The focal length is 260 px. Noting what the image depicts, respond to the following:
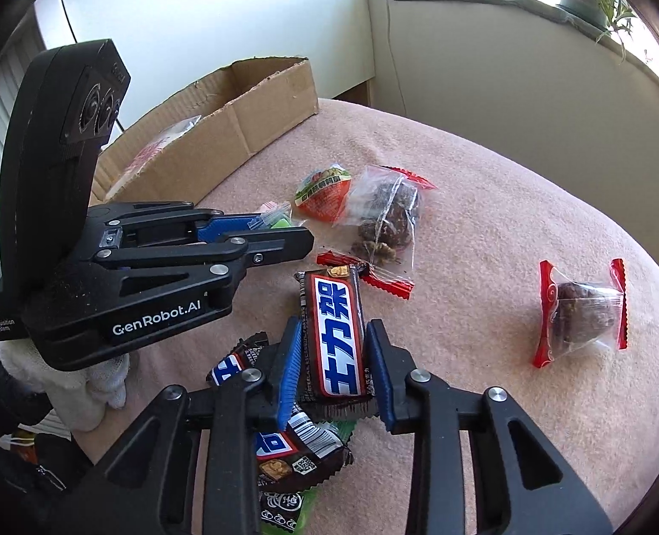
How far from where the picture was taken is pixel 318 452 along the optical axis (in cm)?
7.5

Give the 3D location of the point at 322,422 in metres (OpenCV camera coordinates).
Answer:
(-0.003, 0.058, 0.086)

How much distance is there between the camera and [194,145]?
0.160 meters

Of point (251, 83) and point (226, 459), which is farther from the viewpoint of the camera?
point (251, 83)

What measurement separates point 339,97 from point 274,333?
697 mm

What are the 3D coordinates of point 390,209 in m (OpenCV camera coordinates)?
(0.031, -0.030, 0.129)

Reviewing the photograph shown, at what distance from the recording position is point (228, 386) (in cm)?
7.0

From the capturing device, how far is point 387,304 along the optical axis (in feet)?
0.433

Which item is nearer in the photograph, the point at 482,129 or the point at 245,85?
the point at 245,85

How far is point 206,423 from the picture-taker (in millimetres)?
62

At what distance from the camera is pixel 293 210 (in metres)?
0.174

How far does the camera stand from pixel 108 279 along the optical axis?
0.214ft

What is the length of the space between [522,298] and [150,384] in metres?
0.224

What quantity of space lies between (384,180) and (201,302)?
0.112 meters

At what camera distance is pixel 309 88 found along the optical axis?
0.212 metres

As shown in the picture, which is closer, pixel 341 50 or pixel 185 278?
pixel 185 278

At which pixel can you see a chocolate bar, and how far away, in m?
[337, 331], 0.105 m

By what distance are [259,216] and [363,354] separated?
0.316 ft
